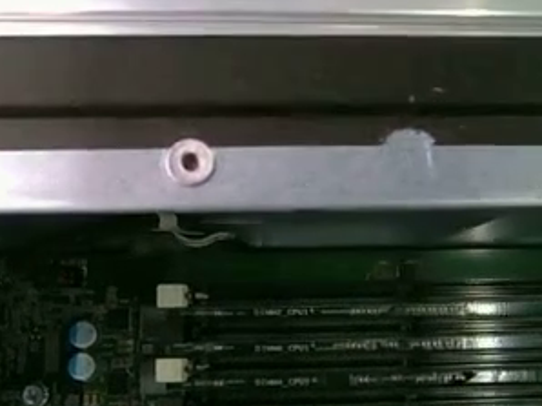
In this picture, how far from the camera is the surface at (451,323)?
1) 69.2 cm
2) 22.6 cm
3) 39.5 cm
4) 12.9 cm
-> 2)
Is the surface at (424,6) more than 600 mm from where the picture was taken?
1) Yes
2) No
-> 2)
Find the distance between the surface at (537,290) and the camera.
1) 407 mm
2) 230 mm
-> 2)
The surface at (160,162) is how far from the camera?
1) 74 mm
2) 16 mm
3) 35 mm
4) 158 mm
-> 1)
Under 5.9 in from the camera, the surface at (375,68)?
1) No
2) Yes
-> 2)
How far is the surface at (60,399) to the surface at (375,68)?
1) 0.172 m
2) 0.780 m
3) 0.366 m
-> 1)
